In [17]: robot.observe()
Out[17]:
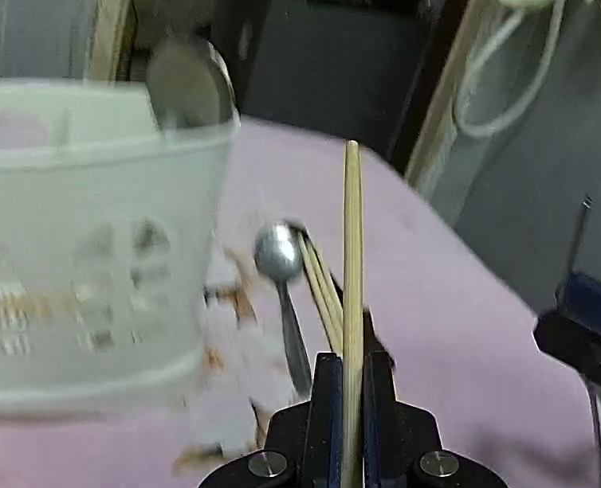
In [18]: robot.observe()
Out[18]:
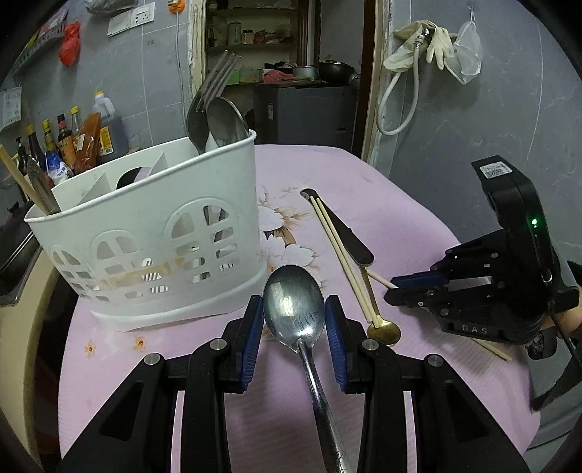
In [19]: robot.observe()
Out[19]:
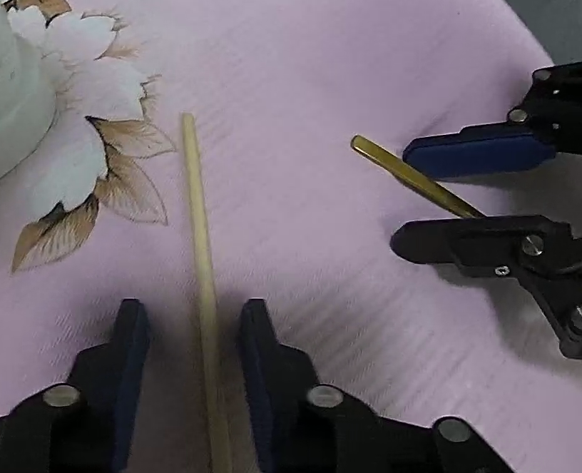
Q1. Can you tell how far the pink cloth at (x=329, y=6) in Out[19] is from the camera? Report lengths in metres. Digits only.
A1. 0.193

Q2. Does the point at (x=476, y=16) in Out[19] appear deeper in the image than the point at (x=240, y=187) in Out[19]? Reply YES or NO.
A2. YES.

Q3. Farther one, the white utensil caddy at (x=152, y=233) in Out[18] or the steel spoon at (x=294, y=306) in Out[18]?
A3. steel spoon

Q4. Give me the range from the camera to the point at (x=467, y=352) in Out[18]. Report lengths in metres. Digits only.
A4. 0.138

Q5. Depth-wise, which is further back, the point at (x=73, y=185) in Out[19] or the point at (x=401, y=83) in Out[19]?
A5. point at (x=401, y=83) in Out[19]

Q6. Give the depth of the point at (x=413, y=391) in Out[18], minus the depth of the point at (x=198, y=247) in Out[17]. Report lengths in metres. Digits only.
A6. -0.120

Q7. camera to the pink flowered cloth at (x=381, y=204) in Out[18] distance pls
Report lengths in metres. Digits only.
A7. 0.303

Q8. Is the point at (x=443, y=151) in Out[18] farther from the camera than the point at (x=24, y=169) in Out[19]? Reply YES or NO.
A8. YES.

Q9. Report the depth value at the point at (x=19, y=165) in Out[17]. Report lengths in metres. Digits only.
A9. 0.124

